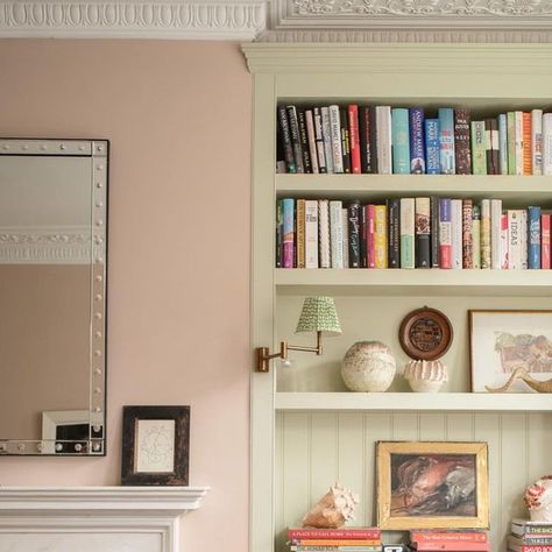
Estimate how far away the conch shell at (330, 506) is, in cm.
328.9
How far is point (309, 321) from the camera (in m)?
3.209
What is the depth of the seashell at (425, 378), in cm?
337.5
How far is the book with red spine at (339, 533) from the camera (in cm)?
326.0
